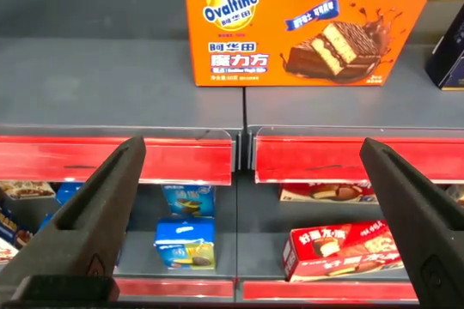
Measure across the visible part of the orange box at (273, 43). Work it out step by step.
Actual size ~ 17.9 cm
Edge pixels: (190, 43), (404, 43)
Apparent size = 404 - 190 = 214 px
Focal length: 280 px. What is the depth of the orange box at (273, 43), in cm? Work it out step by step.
Distance from the camera = focal length * actual size / apparent size = 280 * 17.9 / 214 = 23.4 cm
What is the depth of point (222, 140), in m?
0.230
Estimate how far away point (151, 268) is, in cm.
55.3
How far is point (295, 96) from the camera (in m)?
0.258
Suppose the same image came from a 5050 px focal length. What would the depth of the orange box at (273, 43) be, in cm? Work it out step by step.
Distance from the camera = focal length * actual size / apparent size = 5050 * 17.9 / 214 = 422.4 cm
